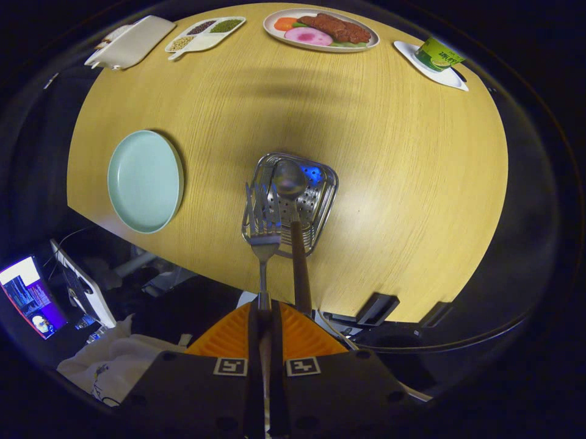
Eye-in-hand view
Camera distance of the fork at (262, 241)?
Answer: Around 15.6 centimetres.
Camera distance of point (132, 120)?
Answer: Around 25.9 centimetres.
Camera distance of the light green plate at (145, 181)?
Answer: Around 29.3 centimetres.
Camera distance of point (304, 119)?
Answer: Around 24.9 centimetres.
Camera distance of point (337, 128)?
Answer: Around 24.8 centimetres.
